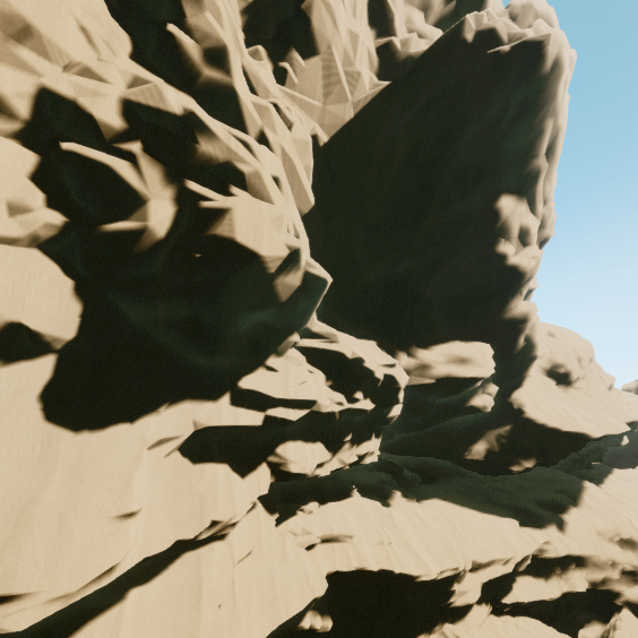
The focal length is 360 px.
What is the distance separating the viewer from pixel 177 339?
1019 cm

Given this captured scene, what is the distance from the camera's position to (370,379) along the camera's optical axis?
17707 millimetres

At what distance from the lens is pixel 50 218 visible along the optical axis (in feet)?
23.8

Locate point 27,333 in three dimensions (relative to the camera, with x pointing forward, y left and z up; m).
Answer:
(7.11, 5.69, -0.27)

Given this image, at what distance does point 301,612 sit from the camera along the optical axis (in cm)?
1324

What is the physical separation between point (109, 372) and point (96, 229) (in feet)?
11.2

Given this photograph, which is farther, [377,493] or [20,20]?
[377,493]

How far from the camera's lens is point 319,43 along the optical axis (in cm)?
1645

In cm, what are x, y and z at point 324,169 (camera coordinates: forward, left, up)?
(1842, -26, 769)

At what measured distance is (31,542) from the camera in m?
5.98

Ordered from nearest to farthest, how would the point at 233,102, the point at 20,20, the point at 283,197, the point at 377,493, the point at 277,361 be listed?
the point at 20,20
the point at 283,197
the point at 233,102
the point at 277,361
the point at 377,493

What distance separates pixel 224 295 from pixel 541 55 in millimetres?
23359

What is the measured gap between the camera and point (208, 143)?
29.1ft

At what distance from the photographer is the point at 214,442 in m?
12.4

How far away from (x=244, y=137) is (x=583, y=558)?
3026cm

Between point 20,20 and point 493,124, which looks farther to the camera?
point 493,124

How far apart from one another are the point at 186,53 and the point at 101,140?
15.1 feet

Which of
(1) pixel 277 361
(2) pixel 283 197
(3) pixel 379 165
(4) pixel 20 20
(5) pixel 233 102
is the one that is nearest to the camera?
(4) pixel 20 20

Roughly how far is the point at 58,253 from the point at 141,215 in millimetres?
1960

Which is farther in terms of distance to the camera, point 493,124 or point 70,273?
point 493,124

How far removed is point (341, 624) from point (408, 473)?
39569 millimetres

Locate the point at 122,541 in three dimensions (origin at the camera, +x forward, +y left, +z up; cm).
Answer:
(708, 378, -428)

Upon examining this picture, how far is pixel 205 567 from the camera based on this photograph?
9.68 m
